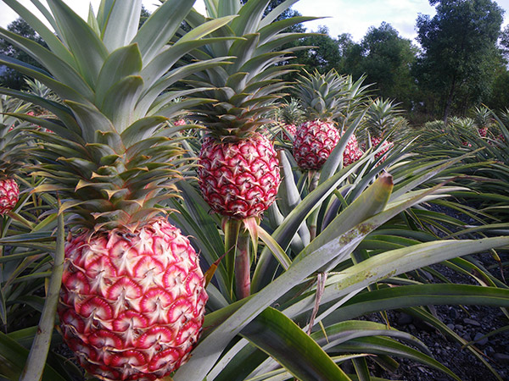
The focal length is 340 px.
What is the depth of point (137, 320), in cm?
26.3
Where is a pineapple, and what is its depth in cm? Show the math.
Location: (321, 121)
Endpoints: (317, 71), (321, 168)
Span in the image = √((321 - 317)² + (168 - 71)²) = 97 px
Real span ≈ 23.0 cm
Distance = focal length · real span / span in the image = 340 · 23.0 / 97 = 80.6 cm
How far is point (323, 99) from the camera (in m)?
0.820
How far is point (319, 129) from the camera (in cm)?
72.4
